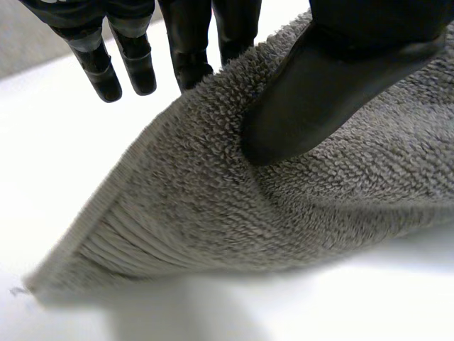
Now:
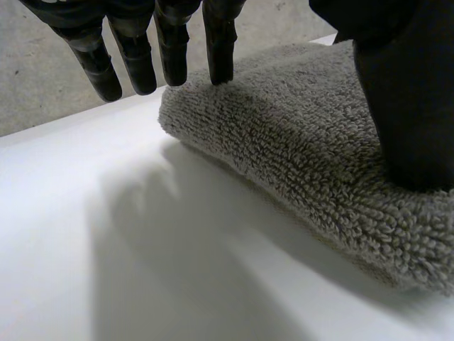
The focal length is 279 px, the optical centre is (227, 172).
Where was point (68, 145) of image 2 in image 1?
[71, 91]
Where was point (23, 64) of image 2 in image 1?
out of view
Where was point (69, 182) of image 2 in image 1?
[90, 124]
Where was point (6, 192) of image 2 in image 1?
[35, 135]
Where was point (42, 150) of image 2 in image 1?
[47, 97]
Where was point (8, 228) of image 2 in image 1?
[57, 162]
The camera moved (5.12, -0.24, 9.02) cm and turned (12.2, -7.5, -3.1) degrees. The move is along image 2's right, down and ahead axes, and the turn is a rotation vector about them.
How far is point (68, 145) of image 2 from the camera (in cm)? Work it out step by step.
Same point in image 1: (71, 91)
Lens distortion: small
Corrected for the turn = (71, 91) rotated by (-12.2, 7.5, 3.1) degrees = (123, 149)
Parallax in x = 123 - 68 = 55 px
Pixels from centre = 123 - 227 = -104 px
Depth = (focal length * move right - pixels from centre * move ahead) / parallax = (279 * 5.12 - (-104) * 9.02) / 55 = (1428.48 - (-938.08)) / 55 = 2366.56 / 55 = 43.0 cm
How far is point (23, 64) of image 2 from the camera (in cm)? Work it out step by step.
Same point in image 1: out of view, so can't triangulate
Estimated depth ~ 50.6 cm
